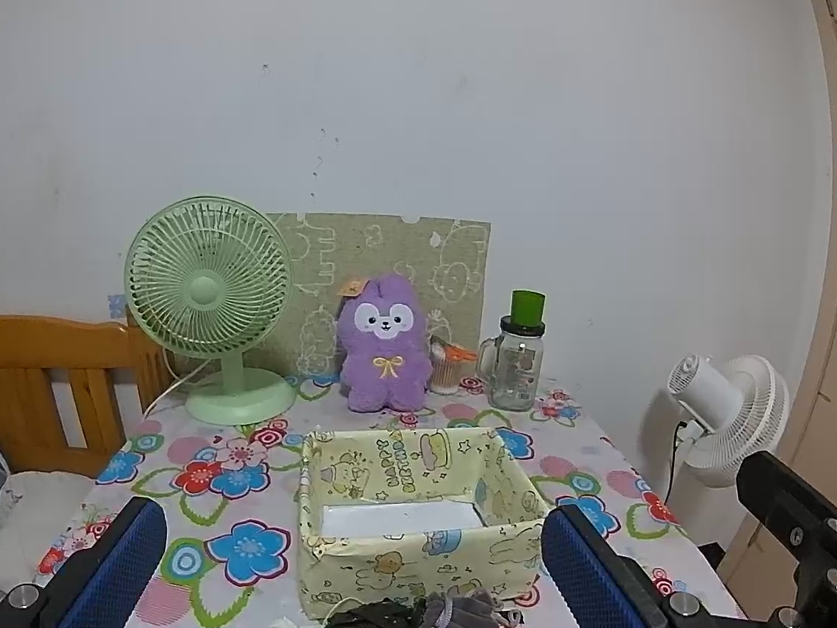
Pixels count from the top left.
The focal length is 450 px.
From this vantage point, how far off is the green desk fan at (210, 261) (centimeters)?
About 51.1 centimeters.
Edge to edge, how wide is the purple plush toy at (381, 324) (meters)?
Maybe 0.129 meters.
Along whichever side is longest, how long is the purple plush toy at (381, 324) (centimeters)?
21.3 centimeters end to end.
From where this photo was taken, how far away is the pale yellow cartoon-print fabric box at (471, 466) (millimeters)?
About 460 millimeters.
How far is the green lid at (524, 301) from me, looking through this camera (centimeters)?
Around 63.7 centimeters.
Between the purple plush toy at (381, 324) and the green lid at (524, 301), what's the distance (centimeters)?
The distance is about 22.0 centimeters.
